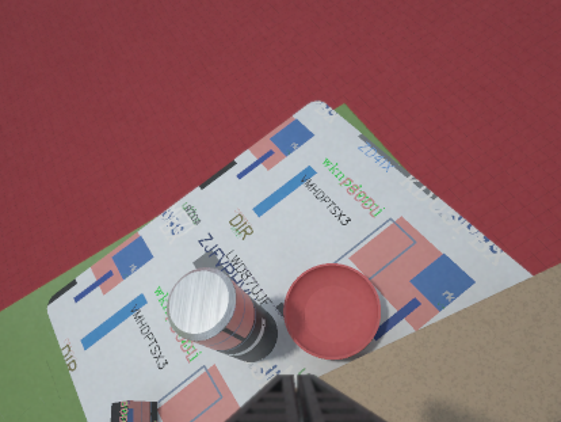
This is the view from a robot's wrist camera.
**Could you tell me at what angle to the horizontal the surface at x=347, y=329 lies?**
about 1 degree

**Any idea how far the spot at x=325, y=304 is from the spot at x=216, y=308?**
about 0.146 m

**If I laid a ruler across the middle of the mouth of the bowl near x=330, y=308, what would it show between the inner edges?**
about 0.085 m

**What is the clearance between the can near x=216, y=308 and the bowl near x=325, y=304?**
about 0.012 m

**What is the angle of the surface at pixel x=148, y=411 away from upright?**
about 0 degrees

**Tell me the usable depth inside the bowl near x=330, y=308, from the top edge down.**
about 0.019 m

